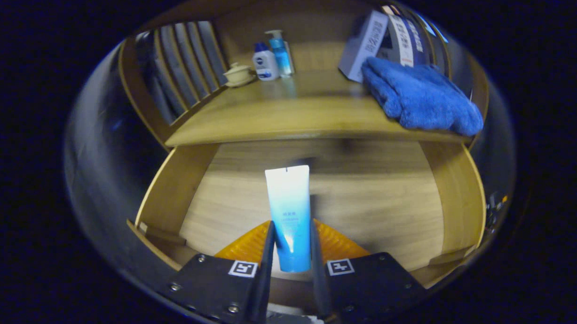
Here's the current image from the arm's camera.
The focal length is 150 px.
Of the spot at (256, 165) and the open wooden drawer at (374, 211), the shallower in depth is the open wooden drawer at (374, 211).
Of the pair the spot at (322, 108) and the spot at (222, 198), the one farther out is the spot at (222, 198).
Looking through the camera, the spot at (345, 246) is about 86 mm away.
